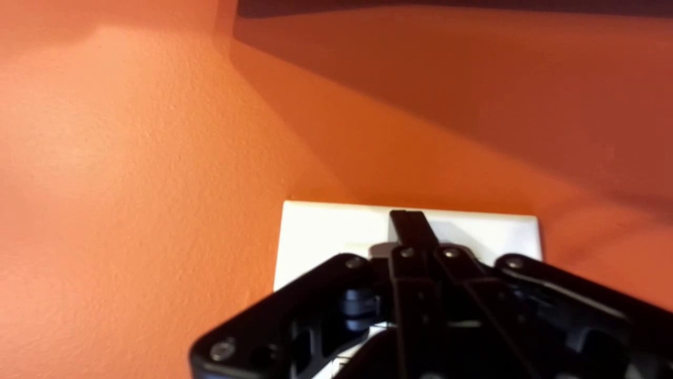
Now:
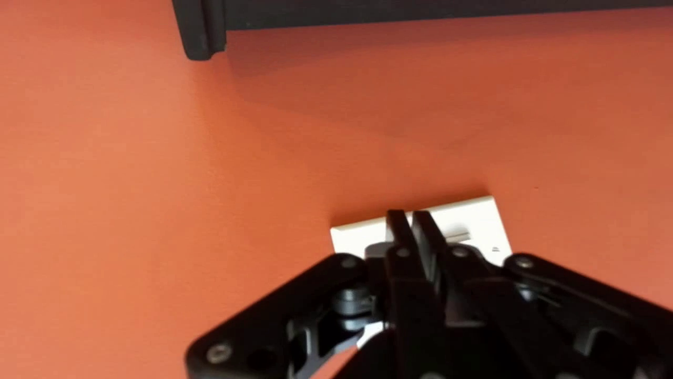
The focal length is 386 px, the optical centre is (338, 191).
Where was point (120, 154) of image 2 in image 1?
[92, 73]
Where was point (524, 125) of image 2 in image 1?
[628, 127]
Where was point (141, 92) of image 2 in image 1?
[137, 17]
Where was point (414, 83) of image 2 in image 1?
[462, 48]
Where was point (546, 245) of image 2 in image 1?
hidden
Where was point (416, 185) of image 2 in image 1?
[425, 175]
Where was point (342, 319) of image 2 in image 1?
on the gripper
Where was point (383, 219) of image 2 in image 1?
[360, 207]
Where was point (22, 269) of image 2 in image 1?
out of view
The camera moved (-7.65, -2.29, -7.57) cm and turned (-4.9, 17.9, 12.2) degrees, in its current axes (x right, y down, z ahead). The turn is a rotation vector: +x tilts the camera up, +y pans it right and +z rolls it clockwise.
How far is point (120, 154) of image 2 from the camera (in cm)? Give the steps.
In image 1: (92, 73)
Lens distortion: small
With the camera's turn undone = (92, 73) rotated by (4.9, -17.9, -12.2) degrees = (-177, 80)
Shift in x = -177 - 120 = -297 px
Pixels from centre = -177 - 338 = -515 px
Depth = (focal length × move right - pixels from centre × move ahead) / shift = (386 × (-7.65) - (-515) × (-7.57)) / (-297) = (-2952.9 - 3898.55) / (-297) = -6851.45 / (-297) = 23.1 cm
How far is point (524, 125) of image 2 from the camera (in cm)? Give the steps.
In image 1: (628, 127)
Lens distortion: small
With the camera's turn undone = (628, 127) rotated by (4.9, -17.9, -12.2) degrees = (456, 64)
Shift in x = 456 - 524 = -68 px
Pixels from centre = 456 - 338 = 118 px
Depth = (focal length × move right - pixels from centre × move ahead) / shift = (386 × (-7.65) - 118 × (-7.57)) / (-68) = (-2952.9 - (-893.26)) / (-68) = -2059.64 / (-68) = 30.3 cm
